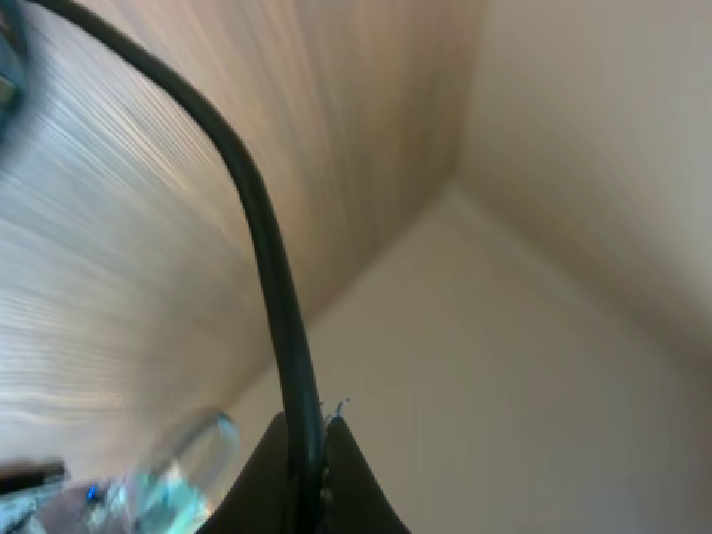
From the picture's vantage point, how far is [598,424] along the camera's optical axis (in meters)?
0.859

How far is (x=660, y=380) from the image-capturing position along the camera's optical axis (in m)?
0.870

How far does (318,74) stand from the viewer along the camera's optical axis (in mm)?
415

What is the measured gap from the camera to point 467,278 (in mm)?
942

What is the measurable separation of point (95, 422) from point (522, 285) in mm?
745

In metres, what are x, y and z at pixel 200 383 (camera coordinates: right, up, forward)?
(-0.238, -0.178, 0.717)

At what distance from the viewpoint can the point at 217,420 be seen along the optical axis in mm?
919

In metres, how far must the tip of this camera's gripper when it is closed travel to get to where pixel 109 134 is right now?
0.270

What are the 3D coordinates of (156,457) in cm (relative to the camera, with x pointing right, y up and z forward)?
(-34.5, -32.9, 79.9)

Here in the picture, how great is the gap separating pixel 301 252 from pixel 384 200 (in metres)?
0.190

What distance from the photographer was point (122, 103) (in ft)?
0.925

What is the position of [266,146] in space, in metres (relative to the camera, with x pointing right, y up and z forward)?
(-0.082, 0.109, 0.429)

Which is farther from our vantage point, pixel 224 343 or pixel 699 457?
pixel 699 457

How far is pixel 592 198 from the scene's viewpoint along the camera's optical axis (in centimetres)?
70.1

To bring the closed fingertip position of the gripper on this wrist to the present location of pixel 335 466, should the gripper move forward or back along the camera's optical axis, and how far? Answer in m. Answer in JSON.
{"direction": "back", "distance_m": 0.025}

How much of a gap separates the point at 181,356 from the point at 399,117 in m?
0.408

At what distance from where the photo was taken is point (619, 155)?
597mm

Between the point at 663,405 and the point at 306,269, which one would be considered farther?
the point at 663,405

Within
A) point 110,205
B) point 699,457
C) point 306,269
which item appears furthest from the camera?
point 699,457

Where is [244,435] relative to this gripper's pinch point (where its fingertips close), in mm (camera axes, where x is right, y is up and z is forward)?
(-207, -290, 814)

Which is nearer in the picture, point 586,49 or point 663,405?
point 586,49

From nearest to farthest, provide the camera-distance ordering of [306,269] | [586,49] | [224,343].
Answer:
[586,49] < [224,343] < [306,269]

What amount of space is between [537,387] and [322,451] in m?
0.889

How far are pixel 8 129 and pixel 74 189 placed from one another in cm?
6.3

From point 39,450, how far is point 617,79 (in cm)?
72.0

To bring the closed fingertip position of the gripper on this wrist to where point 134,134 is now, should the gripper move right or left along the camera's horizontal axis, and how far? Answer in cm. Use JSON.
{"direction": "left", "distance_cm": 13.6}

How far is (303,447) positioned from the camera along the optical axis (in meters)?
0.074
